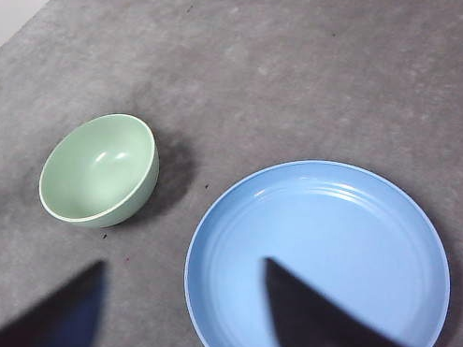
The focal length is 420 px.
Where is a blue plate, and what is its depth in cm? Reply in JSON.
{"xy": [340, 225], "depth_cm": 36.4}
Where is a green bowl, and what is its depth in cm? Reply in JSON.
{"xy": [98, 176], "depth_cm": 51.2}
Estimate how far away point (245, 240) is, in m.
0.385
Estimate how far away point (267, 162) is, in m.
0.434
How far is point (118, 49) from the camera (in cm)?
65.6
